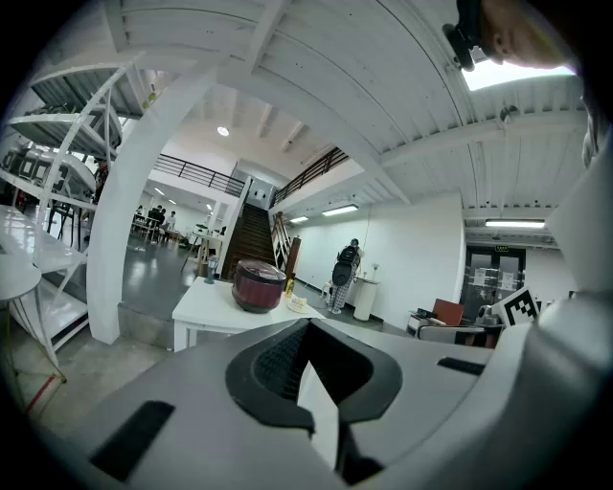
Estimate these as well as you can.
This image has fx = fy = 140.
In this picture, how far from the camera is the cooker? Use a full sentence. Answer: Measured from the camera, the cooker is 0.63 meters away.
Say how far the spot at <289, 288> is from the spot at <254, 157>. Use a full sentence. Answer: The spot at <289, 288> and the spot at <254, 157> are 7.80 meters apart.
